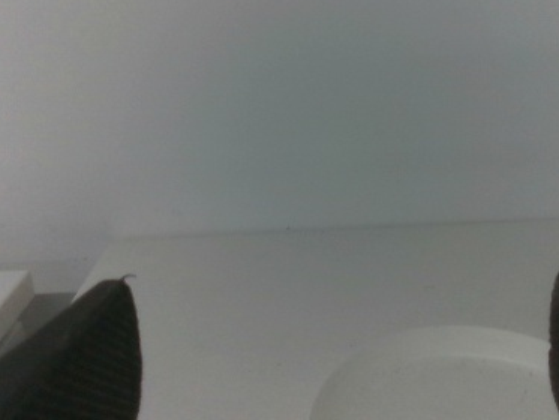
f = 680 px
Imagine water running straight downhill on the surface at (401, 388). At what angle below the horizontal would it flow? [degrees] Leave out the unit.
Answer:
4
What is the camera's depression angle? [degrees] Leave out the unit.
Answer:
23
